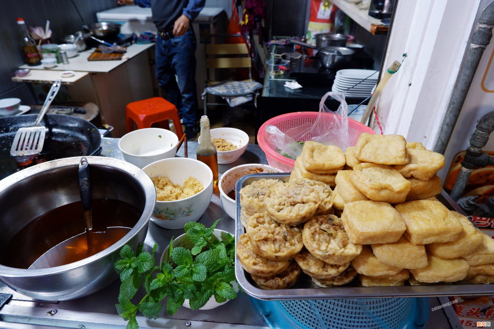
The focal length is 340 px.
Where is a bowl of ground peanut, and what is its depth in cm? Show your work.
Pixel: (179, 190)
Edge pixels: (174, 229), (184, 157)
Span in pixels = sqrt((184 - 174)^2 + (229 - 157)^2) = 73 px
Actual span ≈ 16.4 cm
Depth = focal length * actual span / span in pixels = 340 * 16.4 / 73 = 76.4 cm
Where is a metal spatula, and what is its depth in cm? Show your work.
Pixel: (34, 131)
Edge pixels: (20, 155), (60, 80)
Span in pixels = sqrt((60 - 20)^2 + (155 - 80)^2) = 85 px
Actual span ≈ 22.3 cm
Depth = focal length * actual span / span in pixels = 340 * 22.3 / 85 = 89.2 cm
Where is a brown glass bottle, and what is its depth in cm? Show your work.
Pixel: (207, 148)
Edge pixels: (201, 116), (214, 184)
Span in pixels = sqrt((214 - 201)^2 + (184 - 116)^2) = 69 px
Actual span ≈ 17.3 cm
Depth = focal length * actual span / span in pixels = 340 * 17.3 / 69 = 85.2 cm
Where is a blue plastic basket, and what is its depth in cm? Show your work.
Pixel: (345, 312)
Edge pixels: (261, 312), (427, 312)
Span in pixels = 427 - 261 = 166 px
Actual span ≈ 26.6 cm
Depth = focal length * actual span / span in pixels = 340 * 26.6 / 166 = 54.5 cm
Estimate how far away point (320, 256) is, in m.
0.477
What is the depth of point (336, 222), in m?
0.521
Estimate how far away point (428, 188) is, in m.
0.542
